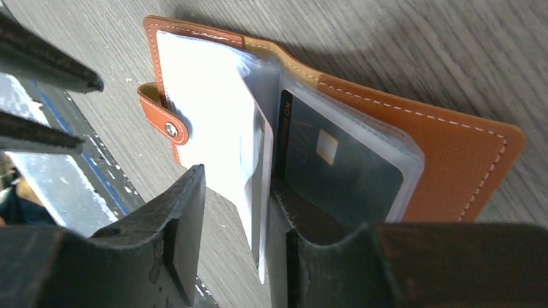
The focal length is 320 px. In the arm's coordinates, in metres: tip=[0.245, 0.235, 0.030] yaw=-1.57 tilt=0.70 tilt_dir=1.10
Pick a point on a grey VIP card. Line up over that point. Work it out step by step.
Grey VIP card: at (331, 170)
Going straight down, the gripper lands at: (239, 167)
Error right in the image ≈ 0.046 m
Error up in the image ≈ 0.025 m
Image right, in the arm's axes = (cos(yaw), sin(yaw)) = (cos(-1.57), sin(-1.57)) = (0.001, -1.000)
Image up, in the arm's axes = (-sin(yaw), cos(yaw)) = (1.000, 0.001)
Move = error right · image right + error up · image up = 0.046 · (0.001, -1.000) + 0.025 · (1.000, 0.001) = (0.025, -0.046) m
New position = tip + move = (0.245, 0.235) + (0.025, -0.046) = (0.270, 0.189) m
Distance to move = √(0.025² + (-0.046)²) = 0.052 m
Lined up before moving (within 0.02 m)? 0.052 ≥ 0.02, so no
